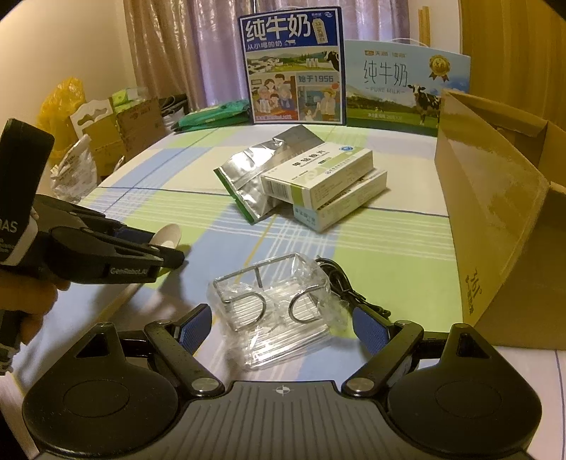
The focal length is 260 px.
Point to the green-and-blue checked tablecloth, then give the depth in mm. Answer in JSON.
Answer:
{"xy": [177, 184], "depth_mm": 393}

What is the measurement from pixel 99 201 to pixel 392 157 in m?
0.517

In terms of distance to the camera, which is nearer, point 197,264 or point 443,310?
point 443,310

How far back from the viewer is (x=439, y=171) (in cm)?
33.1

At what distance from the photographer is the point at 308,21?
0.395 m

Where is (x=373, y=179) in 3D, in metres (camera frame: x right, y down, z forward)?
(0.106, -0.076, 0.291)

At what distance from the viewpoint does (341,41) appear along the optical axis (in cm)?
40.9

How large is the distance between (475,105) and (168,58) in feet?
5.984

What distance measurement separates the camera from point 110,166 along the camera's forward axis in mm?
1037

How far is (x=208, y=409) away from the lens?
4.8cm

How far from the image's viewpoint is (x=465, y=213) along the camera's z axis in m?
0.202

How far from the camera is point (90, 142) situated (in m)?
0.969

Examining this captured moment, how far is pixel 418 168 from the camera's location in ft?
1.185

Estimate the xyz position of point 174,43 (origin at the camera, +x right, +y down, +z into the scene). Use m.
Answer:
(-0.691, -1.291, 1.231)

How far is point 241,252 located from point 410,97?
471mm

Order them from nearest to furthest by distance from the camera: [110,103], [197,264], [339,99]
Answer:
[197,264], [339,99], [110,103]

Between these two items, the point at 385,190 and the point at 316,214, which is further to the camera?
the point at 385,190

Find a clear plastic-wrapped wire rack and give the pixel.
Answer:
(276, 304)

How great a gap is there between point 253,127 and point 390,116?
0.310 m
